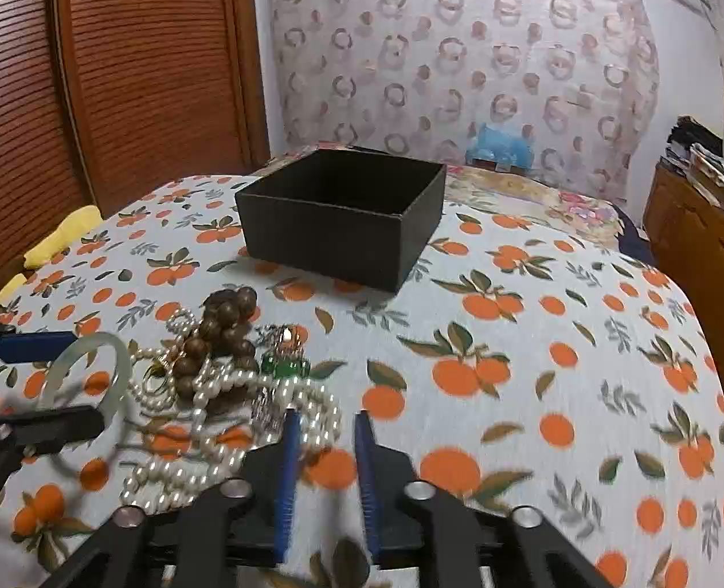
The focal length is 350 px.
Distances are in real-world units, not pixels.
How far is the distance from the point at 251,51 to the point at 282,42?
0.220 m

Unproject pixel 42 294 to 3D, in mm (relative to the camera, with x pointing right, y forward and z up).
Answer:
(-329, 255, 12)

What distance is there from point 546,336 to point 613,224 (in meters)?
1.220

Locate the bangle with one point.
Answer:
(112, 350)

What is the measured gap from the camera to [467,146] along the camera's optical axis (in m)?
1.921

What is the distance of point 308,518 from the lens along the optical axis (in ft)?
0.399

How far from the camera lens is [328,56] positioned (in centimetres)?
182.3

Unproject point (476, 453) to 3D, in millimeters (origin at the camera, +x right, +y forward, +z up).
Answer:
(55, 146, -72)

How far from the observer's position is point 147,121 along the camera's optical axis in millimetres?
831

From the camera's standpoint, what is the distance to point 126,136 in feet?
2.555

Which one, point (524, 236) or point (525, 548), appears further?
point (524, 236)

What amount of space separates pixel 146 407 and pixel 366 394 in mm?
122

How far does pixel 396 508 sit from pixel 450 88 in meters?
2.148

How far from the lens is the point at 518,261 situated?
0.274 metres

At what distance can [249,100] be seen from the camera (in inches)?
48.86

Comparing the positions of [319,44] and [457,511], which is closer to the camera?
[457,511]

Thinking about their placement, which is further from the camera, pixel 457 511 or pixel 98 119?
pixel 98 119

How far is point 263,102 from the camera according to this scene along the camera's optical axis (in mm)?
2002
